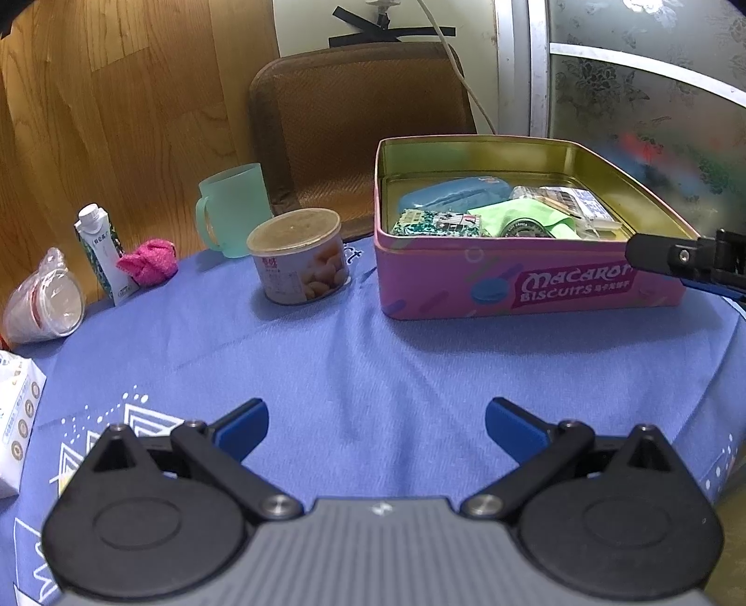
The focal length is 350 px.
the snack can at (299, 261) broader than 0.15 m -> No.
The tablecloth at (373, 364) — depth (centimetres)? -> Around 23.2 cm.
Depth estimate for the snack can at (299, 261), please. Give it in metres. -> It's roughly 0.272 m from the lens.
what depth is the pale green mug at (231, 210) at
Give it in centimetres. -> 36.2 cm, roughly.
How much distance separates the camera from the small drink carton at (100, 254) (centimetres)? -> 32.0 cm, roughly.
